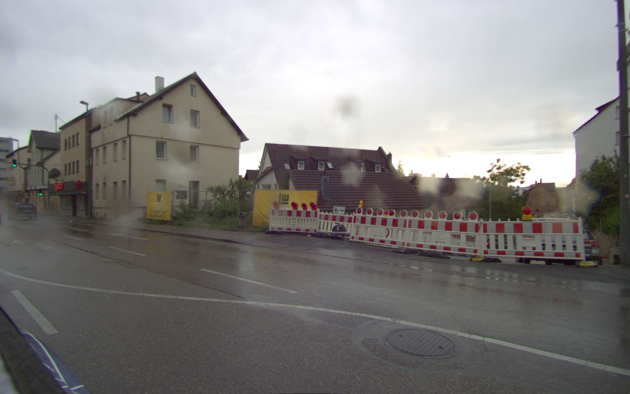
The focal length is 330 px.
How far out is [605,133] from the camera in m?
36.1

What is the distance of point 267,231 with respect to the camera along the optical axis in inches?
582

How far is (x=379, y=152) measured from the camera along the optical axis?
165 ft

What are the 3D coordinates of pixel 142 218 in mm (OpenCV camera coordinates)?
(-12321, 1617, 24006)

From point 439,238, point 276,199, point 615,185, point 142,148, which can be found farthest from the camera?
point 615,185

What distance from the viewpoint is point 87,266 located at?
8114mm

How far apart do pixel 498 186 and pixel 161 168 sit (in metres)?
44.8

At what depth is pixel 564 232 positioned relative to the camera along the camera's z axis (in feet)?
25.6

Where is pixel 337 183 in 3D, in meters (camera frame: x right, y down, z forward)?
(2.20, -0.97, 26.38)

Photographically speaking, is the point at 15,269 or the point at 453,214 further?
the point at 453,214

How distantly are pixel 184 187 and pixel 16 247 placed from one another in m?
14.9

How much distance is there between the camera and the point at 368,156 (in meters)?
48.7

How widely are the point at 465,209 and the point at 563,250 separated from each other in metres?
45.5

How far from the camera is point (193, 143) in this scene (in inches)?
1066

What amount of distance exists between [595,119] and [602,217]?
14.2 meters

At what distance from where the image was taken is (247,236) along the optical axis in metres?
14.1

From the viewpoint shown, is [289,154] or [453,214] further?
[453,214]

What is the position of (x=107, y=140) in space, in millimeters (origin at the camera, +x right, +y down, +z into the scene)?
(-16559, -4371, 26736)

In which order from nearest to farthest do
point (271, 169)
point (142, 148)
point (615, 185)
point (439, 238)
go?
point (439, 238) < point (142, 148) < point (615, 185) < point (271, 169)

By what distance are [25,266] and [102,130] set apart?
23144 mm

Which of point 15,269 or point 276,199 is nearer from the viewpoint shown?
point 15,269

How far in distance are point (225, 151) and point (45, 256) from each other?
2075cm

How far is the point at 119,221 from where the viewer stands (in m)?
25.1
